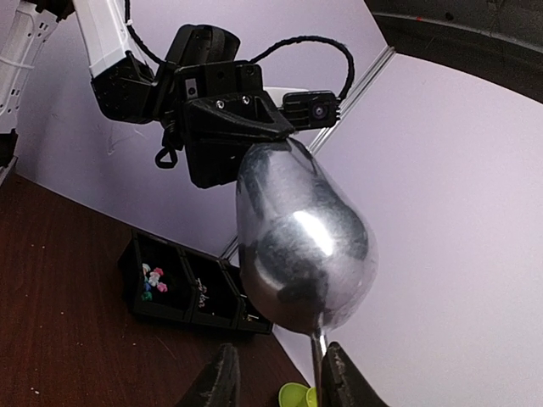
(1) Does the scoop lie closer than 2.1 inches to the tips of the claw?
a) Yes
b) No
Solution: a
